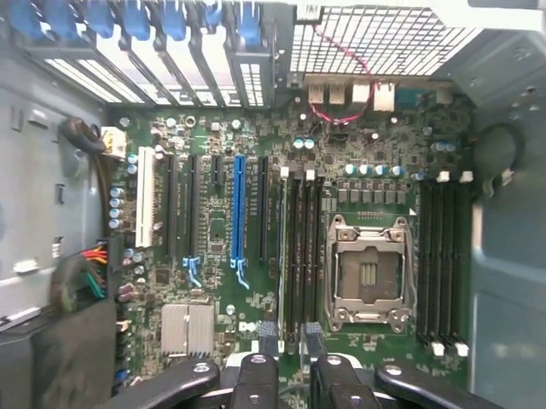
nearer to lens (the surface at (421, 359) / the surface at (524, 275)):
The surface at (524, 275).
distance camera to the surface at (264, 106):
292 millimeters.
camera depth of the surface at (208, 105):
296 millimeters.
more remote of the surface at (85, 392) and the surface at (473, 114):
The surface at (473, 114).
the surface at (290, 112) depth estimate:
303 millimeters.
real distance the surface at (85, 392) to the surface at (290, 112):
271 millimeters.
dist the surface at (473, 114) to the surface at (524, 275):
147 millimeters.
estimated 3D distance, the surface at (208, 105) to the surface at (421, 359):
297 millimeters.
